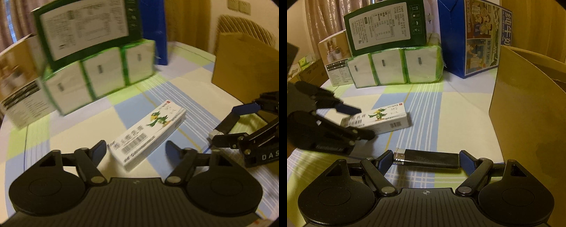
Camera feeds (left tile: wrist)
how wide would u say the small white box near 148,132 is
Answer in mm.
I'd say 45 millimeters.
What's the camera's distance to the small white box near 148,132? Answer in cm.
The depth is 17.0 centimeters.
